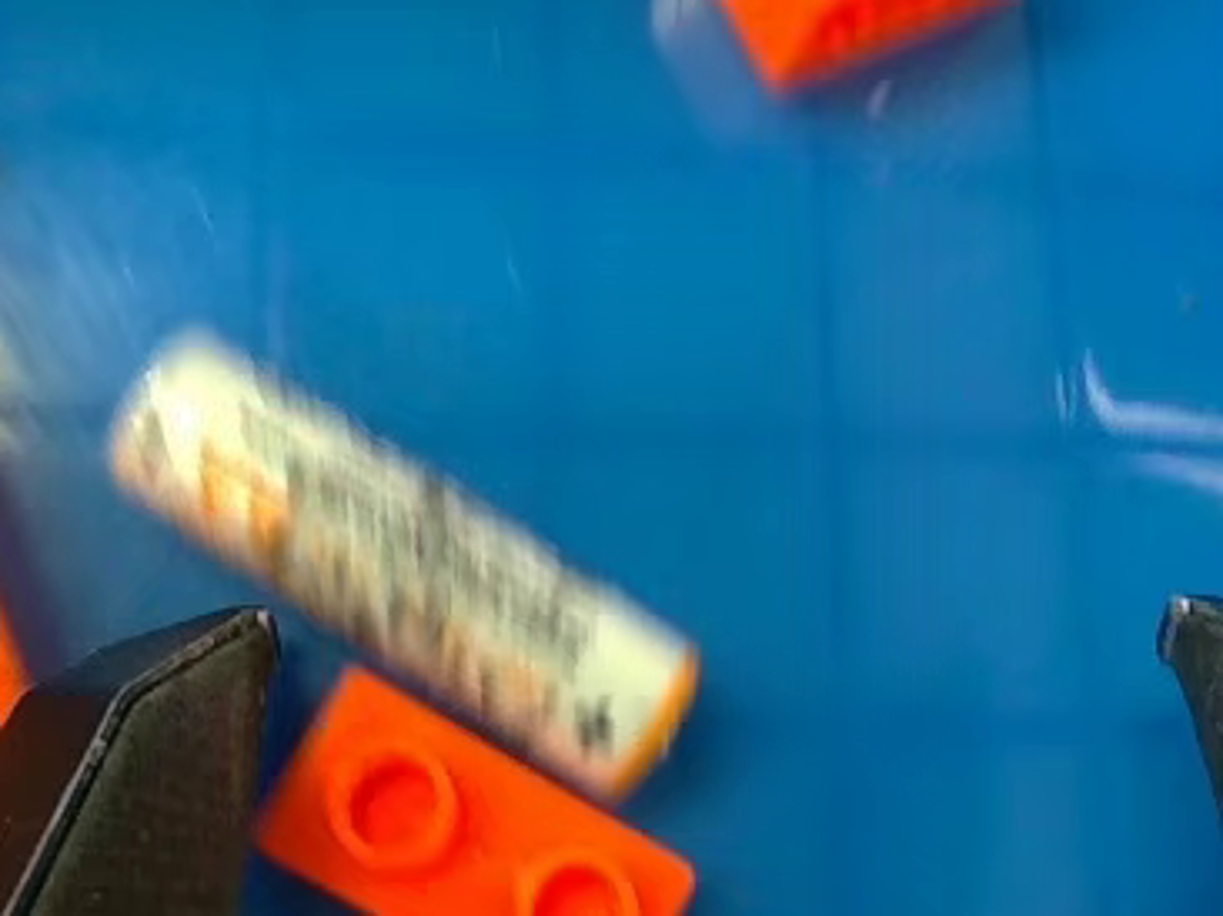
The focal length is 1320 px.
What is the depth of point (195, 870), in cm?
8.2
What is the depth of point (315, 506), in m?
0.110
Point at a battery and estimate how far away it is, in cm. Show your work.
Location: (315, 509)
Endpoints: (136, 390), (670, 740)
Apparent size = √((670 − 136)² + (740 − 390)²) = 638 px
True size ≈ 5.3 cm
Distance from the camera = focal length × true size ÷ apparent size = 1320 × 5.3 ÷ 638 = 11.0 cm
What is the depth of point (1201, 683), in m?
0.099
